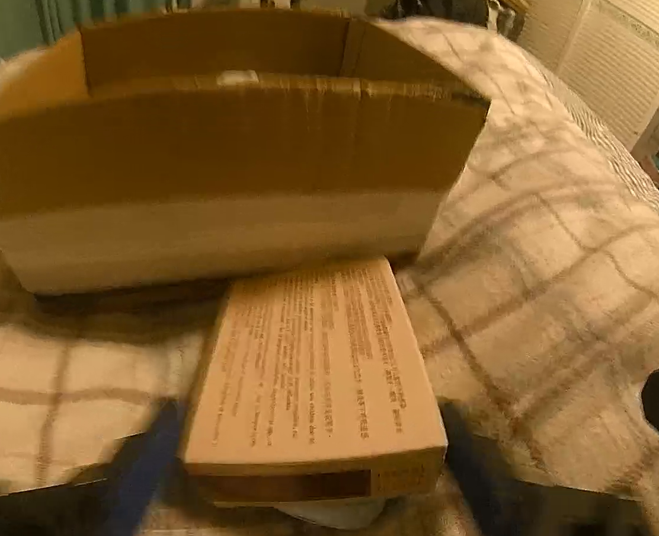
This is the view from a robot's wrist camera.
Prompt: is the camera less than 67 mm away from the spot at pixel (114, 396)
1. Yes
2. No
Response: 2.

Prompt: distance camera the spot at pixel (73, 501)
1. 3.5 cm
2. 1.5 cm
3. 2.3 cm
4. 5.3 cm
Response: 4.

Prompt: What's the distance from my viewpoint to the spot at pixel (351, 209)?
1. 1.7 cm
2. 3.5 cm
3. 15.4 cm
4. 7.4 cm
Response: 3.

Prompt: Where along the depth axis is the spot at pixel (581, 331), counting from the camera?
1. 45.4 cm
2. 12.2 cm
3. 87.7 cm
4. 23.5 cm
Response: 2.

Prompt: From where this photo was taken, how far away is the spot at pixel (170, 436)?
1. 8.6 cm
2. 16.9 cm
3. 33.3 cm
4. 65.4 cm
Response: 1.

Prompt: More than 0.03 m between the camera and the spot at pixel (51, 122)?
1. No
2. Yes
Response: 2.

